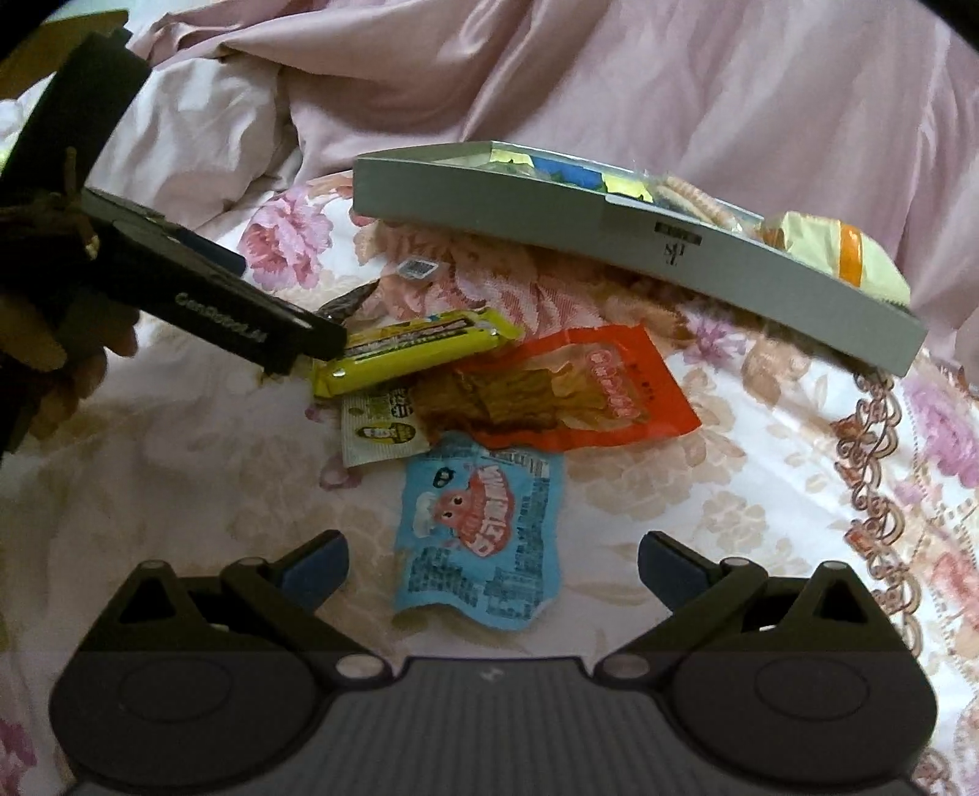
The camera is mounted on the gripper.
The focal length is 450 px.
Which is at less depth: the yellow packet at 389,352 or the light blue packet at 477,548?
A: the light blue packet
B: the yellow packet
A: the light blue packet
Width across the light blue packet at 477,548, please.
A: 6.0 centimetres
B: 3.9 centimetres
C: 14.0 centimetres
D: 9.1 centimetres
A: 6.0 centimetres
Tell me the distance from the viewpoint to the grey box at 433,186.
A: 14.4 centimetres
B: 21.4 centimetres
B: 21.4 centimetres
wondering how long the red packet at 576,388 is
A: 12.8 centimetres
B: 8.6 centimetres
C: 19.0 centimetres
D: 5.8 centimetres
A: 12.8 centimetres
